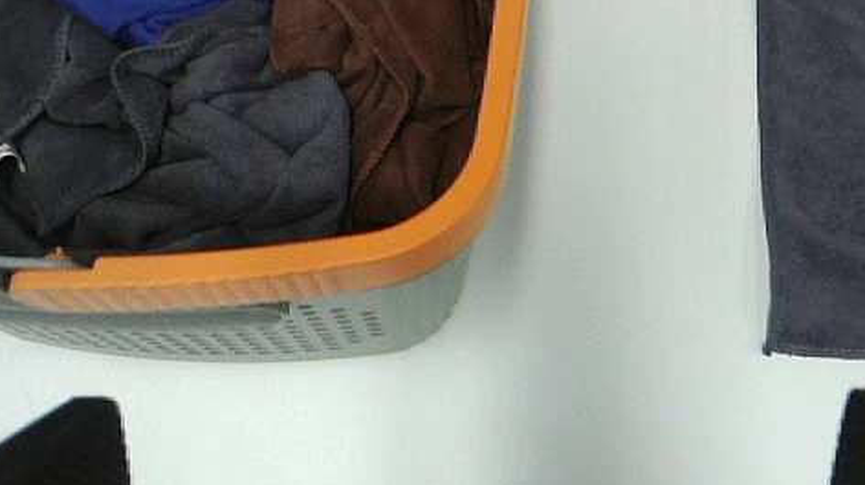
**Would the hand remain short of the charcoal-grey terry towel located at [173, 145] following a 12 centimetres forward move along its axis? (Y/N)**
Y

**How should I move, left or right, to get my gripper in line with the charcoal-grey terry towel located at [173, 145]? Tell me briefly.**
The charcoal-grey terry towel located at [173, 145]? left.

